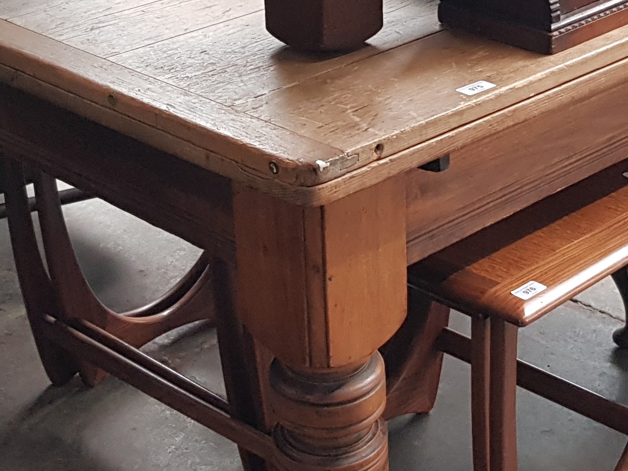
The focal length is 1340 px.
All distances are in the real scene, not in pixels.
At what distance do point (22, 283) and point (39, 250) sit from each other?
0.25 feet

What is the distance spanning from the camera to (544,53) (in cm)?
134

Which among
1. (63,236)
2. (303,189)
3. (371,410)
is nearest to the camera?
(303,189)

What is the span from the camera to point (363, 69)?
132 centimetres

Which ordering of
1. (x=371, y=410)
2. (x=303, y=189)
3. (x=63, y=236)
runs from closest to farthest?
(x=303, y=189)
(x=371, y=410)
(x=63, y=236)

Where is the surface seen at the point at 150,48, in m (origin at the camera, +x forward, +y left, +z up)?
(1.39, 0.17, 0.19)

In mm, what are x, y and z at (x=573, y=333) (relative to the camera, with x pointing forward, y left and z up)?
(2459, -475, -180)

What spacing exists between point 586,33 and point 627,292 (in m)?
1.05

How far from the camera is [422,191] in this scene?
51.9 inches

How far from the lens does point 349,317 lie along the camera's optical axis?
1.27 metres

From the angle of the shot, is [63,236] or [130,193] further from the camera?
[63,236]

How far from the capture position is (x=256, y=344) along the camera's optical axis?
1850 mm

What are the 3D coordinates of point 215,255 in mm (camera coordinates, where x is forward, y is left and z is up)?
(1435, 106, -22)

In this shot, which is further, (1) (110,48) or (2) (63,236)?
(2) (63,236)

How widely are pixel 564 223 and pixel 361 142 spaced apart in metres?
0.47

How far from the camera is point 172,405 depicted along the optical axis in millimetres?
1940

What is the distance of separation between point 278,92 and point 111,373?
2.94ft

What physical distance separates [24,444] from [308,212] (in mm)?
1171

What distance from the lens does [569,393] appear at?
1.89 m

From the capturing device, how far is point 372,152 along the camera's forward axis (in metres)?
1.17

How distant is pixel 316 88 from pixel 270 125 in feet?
0.32

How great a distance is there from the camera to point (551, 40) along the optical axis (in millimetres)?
1333

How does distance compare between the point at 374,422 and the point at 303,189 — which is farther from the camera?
the point at 374,422
